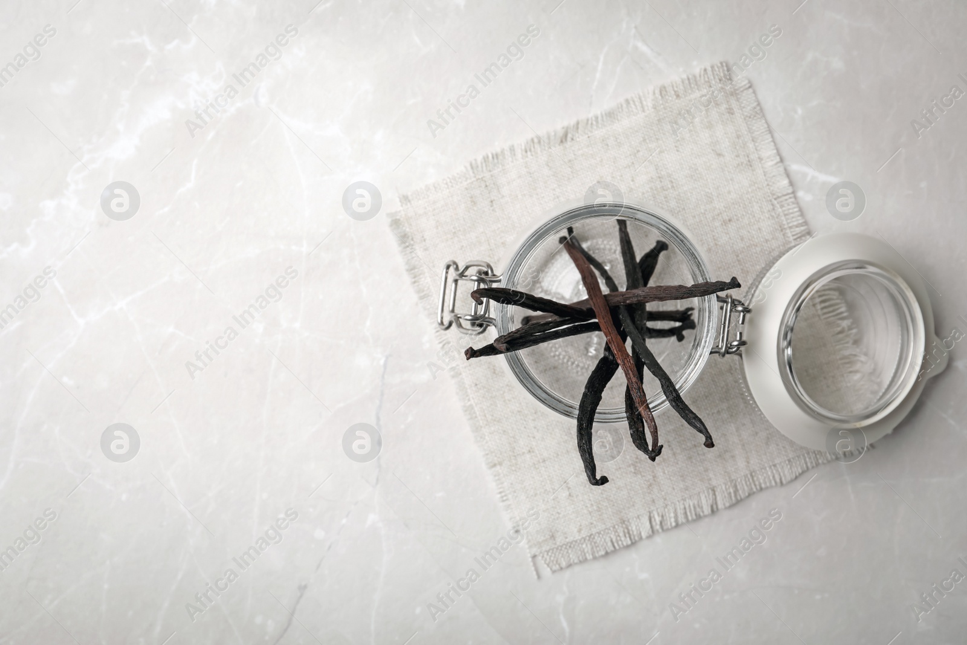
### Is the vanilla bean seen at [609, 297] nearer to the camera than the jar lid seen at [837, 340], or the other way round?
Of the jar lid seen at [837, 340] and the vanilla bean seen at [609, 297], the shallower in depth is the vanilla bean.

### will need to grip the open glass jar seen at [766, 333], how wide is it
Edge to edge, the open glass jar seen at [766, 333] spans 3.2 in.

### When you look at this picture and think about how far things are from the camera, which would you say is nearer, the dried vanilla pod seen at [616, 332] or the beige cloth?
Of the beige cloth and the dried vanilla pod seen at [616, 332], the one nearer the lens is the dried vanilla pod.

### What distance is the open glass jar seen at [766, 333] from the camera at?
By my estimate, the open glass jar seen at [766, 333] is 13.9 in from the camera.

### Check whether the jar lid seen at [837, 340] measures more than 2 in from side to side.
yes

